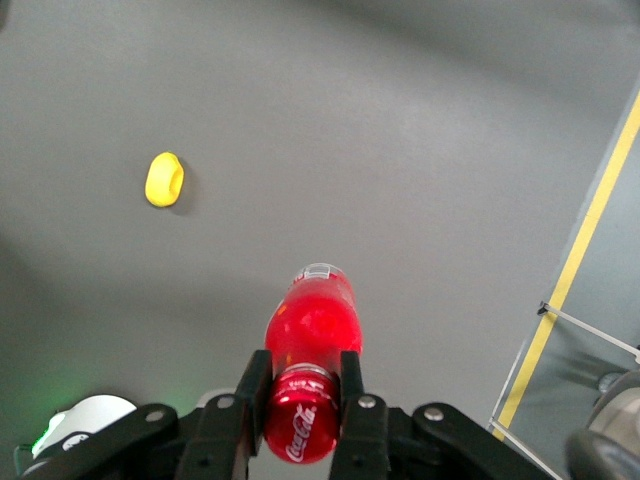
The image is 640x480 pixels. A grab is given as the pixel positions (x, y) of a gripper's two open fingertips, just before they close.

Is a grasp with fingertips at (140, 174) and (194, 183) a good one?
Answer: Yes

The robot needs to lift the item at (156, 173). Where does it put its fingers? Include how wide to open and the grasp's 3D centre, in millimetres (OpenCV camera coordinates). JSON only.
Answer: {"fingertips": [[143, 174], [191, 185]], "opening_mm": 75, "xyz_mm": [-248, -96, 607]}

